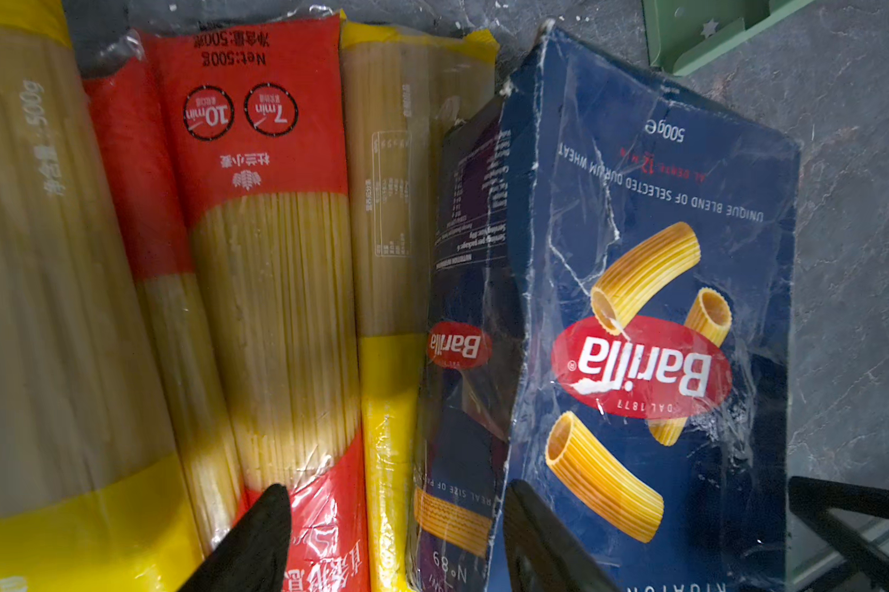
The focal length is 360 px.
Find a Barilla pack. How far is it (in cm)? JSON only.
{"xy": [606, 374], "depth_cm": 12.3}
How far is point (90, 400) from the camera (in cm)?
10.7
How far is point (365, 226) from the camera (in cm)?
16.1
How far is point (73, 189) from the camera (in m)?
0.11
